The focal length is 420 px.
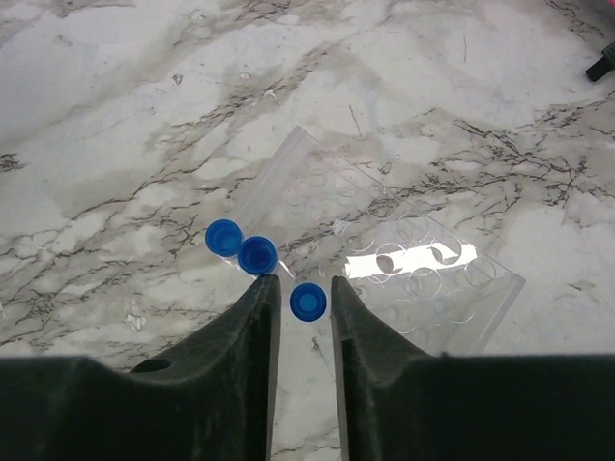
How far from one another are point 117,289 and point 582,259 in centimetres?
25.6

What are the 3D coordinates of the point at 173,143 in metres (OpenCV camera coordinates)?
(-0.078, -0.051, 0.248)

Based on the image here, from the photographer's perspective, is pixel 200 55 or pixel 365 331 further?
pixel 200 55

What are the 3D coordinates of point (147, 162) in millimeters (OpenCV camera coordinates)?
(-93, -39, 246)

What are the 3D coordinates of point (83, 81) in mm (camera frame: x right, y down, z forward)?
(-136, -91, 259)

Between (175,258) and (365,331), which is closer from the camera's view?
(365,331)

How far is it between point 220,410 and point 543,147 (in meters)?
0.24

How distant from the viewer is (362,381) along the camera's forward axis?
61 mm

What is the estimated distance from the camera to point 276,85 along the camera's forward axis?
0.25m

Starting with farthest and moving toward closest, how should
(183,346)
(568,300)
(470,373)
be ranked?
(568,300) → (183,346) → (470,373)

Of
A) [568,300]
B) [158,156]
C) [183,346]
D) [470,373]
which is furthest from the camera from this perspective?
[158,156]

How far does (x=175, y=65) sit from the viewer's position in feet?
0.85

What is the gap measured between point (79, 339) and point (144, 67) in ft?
0.54

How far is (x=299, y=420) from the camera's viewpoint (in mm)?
215

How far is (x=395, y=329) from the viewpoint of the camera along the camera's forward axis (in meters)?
0.22

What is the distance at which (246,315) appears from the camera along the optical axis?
105 millimetres

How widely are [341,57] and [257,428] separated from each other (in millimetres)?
218

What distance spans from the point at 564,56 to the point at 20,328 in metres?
0.35

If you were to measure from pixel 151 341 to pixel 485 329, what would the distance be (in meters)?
0.18

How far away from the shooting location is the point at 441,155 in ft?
0.79

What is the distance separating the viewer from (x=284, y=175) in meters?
0.24

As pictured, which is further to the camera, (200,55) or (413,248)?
(200,55)

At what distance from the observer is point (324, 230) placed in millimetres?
234
